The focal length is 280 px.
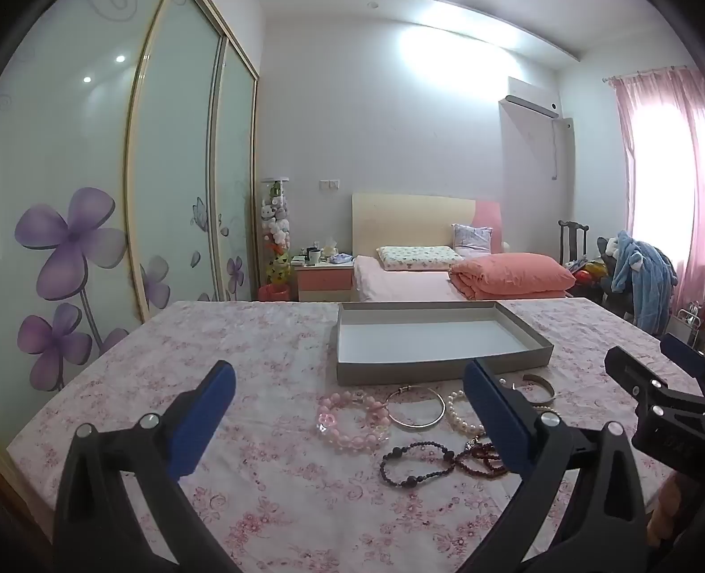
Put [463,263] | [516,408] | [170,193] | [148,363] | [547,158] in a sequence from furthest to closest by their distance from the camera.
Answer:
[547,158], [463,263], [170,193], [148,363], [516,408]

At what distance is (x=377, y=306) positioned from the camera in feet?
1.694

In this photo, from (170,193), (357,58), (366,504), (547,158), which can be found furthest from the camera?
(547,158)

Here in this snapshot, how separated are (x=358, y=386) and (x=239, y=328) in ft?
0.875

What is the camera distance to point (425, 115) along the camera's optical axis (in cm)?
217.3

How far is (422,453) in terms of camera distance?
0.221 m

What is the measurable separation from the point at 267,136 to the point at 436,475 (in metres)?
2.629

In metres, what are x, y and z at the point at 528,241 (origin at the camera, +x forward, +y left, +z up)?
(2.558, -1.955, 0.497)

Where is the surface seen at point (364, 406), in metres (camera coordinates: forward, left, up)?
(0.292, -0.014, -0.137)

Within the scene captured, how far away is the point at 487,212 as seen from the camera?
2393mm

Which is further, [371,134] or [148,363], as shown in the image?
[371,134]

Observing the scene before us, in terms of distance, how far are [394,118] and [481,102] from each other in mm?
1012

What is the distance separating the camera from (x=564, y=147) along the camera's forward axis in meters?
2.269

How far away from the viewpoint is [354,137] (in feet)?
7.264

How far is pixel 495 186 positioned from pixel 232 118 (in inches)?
97.71

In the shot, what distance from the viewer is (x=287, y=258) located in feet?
7.471

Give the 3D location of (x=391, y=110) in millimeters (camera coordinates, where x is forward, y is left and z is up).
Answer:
(2150, -369, 1638)

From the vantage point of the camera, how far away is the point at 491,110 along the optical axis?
84.94 inches

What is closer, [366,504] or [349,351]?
[366,504]

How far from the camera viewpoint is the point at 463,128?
221.7 centimetres

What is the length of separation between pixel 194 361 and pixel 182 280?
1.053 metres

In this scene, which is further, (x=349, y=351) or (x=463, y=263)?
(x=463, y=263)

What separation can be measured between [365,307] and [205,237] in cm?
134.2
